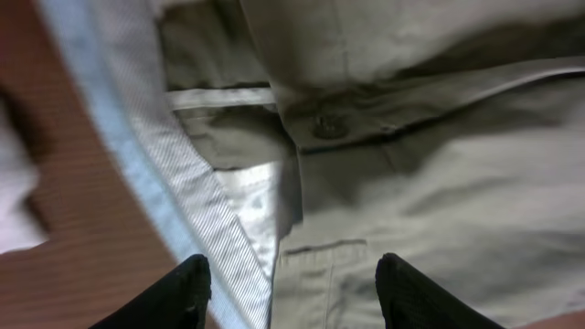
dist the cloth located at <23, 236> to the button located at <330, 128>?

157 mm

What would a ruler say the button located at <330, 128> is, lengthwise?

18 mm

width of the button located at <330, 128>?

12 mm

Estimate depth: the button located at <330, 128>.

152 mm

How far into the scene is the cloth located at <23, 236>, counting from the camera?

140 mm

